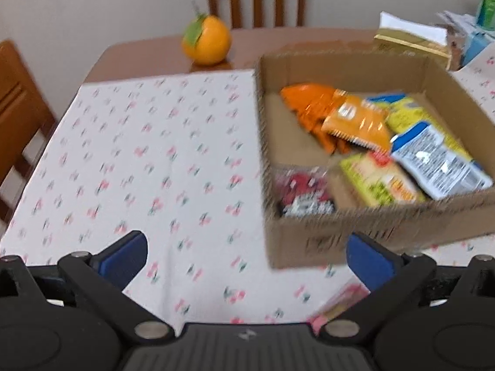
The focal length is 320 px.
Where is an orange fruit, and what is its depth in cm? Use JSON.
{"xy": [206, 41], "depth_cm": 47.8}
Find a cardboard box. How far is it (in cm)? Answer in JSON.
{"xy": [314, 239], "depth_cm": 22.7}
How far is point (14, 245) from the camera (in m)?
0.28
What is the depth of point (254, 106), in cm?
42.9
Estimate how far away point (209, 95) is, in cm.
45.2
